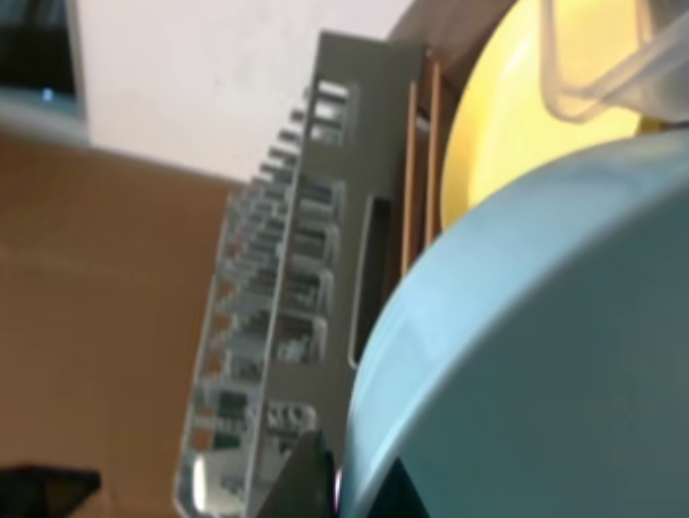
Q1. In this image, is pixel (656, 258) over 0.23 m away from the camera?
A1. Nope.

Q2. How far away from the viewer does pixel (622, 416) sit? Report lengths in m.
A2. 0.123 m or so.

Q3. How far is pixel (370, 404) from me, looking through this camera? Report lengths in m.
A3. I'd estimate 0.085 m.

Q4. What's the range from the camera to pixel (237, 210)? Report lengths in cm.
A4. About 101.1 cm.

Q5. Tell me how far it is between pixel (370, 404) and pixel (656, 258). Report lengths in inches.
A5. approx 2.4 in

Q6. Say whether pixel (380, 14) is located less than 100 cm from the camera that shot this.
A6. Yep.

